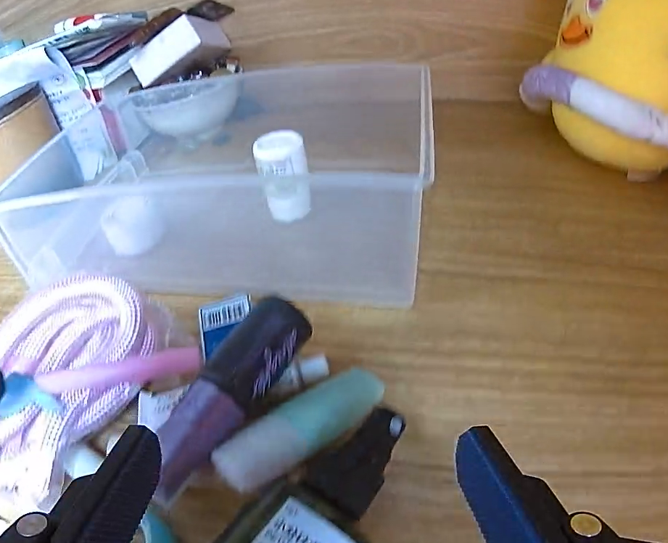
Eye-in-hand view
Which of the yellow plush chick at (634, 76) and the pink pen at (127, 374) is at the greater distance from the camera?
the yellow plush chick
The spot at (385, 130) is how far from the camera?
0.310 m
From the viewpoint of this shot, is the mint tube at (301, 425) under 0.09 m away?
no
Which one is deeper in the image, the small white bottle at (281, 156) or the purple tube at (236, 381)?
the small white bottle
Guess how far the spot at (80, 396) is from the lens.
0.150 m
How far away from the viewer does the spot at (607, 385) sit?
0.167 m
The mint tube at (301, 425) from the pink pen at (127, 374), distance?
0.069 m
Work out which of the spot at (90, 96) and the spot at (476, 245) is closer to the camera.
the spot at (476, 245)
